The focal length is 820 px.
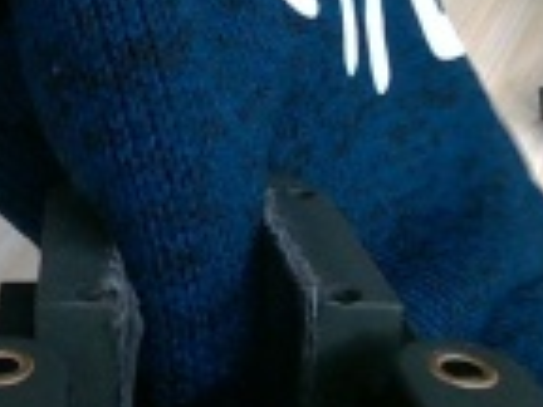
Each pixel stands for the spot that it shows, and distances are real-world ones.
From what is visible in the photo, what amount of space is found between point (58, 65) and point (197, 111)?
1.6 centimetres

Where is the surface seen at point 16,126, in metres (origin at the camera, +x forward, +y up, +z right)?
(0.104, 0.010, -0.034)

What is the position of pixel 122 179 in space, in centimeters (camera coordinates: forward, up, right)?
(8.5, 0.3, -1.6)

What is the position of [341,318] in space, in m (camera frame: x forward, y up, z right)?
(0.078, -0.011, 0.006)

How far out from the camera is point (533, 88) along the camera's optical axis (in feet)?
1.040

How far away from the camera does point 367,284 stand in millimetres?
82

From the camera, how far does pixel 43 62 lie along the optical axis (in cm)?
8.4

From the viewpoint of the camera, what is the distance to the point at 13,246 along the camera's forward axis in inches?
8.20

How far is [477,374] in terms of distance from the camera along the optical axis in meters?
0.078

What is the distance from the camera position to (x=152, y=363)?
8.9cm

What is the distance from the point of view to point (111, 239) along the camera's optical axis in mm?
88

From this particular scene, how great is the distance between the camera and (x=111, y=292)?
7.9 centimetres

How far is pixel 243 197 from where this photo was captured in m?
0.093
